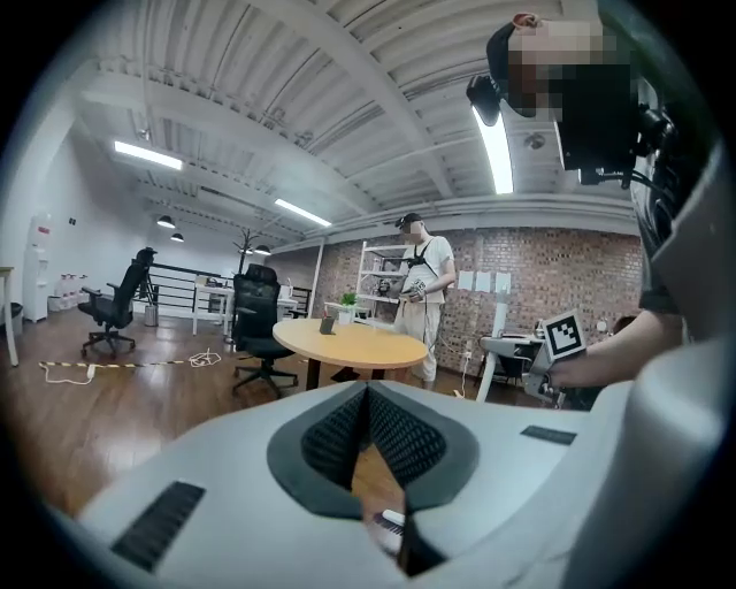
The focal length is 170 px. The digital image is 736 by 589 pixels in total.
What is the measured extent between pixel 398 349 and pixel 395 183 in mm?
3220

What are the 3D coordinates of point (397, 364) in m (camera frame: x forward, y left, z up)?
(0.787, -0.124, -0.345)

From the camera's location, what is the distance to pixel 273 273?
1.911m

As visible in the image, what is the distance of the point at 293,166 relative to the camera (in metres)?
2.262

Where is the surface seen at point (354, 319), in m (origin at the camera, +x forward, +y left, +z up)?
(3.343, 0.323, -0.534)

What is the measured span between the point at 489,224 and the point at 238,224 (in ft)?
25.673

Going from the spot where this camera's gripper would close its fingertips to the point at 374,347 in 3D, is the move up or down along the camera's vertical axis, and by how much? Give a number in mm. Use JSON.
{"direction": "down", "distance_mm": 273}

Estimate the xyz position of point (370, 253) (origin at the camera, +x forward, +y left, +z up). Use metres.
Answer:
(4.365, 0.012, 0.980)

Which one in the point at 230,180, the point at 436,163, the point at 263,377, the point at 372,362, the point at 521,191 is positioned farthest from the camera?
the point at 230,180

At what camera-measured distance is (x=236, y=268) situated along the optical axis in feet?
18.675

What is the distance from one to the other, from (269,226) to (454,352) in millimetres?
6808

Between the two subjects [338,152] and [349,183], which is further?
[349,183]

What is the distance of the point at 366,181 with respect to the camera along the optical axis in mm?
3110

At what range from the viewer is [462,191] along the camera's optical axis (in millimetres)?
2846

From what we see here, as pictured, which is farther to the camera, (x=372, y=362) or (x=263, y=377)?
(x=263, y=377)

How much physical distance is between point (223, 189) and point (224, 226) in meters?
2.864

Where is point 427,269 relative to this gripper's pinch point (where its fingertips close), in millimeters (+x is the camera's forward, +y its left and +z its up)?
(1476, -519, 263)

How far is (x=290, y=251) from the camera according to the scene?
6719 mm

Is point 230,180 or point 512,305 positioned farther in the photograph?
point 230,180

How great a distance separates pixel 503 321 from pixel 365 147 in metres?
3.012

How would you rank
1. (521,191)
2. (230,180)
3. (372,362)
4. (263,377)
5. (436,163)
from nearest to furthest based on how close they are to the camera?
(372,362) → (263,377) → (436,163) → (521,191) → (230,180)

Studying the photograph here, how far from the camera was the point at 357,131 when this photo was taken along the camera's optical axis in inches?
75.88

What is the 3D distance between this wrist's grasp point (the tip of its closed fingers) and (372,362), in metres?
0.683

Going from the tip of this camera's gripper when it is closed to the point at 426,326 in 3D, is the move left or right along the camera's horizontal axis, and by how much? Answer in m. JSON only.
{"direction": "right", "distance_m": 0.492}

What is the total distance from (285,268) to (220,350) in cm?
520.5

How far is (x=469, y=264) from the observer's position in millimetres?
2828

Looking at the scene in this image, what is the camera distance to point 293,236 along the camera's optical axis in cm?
611.9
